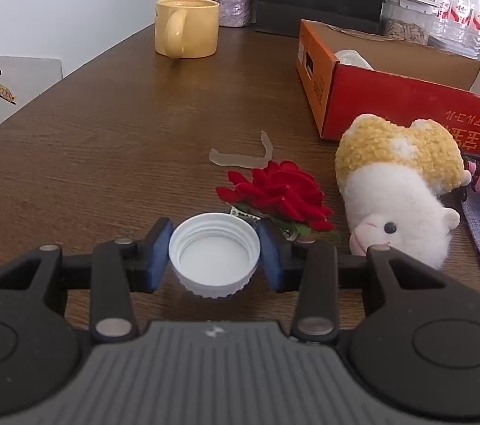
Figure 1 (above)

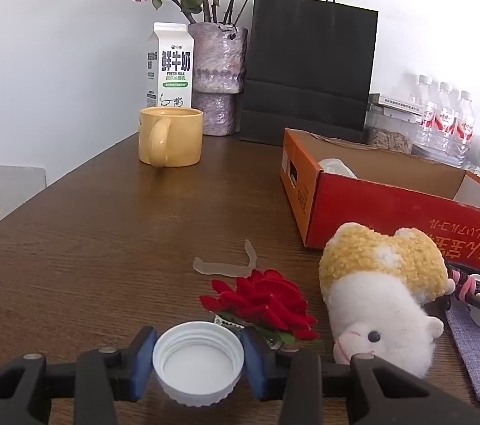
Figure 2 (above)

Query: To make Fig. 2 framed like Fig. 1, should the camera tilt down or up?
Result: down
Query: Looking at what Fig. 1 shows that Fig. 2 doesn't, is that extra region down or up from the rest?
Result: down
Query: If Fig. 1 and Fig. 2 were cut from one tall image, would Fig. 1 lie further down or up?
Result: down
